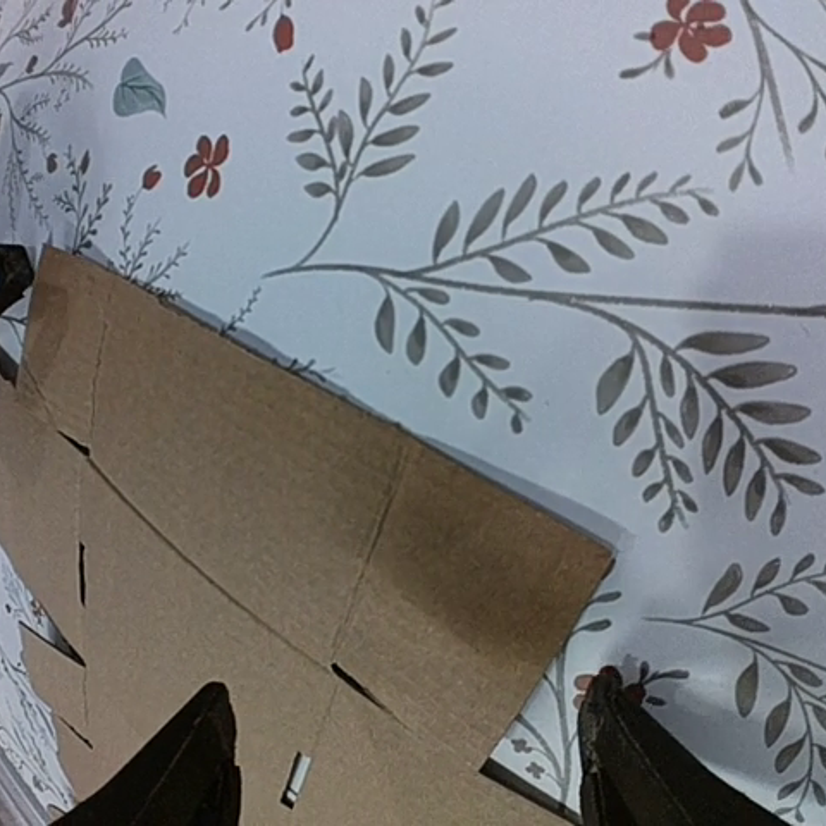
[request] To drag the box at 209,517 toward the middle of the image, which side of it do you hold, right or left?
[reply] right
[request] Pulling the floral cloth at 622,248 toward the side edge of the photo it's farthest from: right or left?
[reply] left
[request] If each half of the frame held a separate inventory, which half's inventory, left or right, would be missing the box at 209,517?
[reply] right
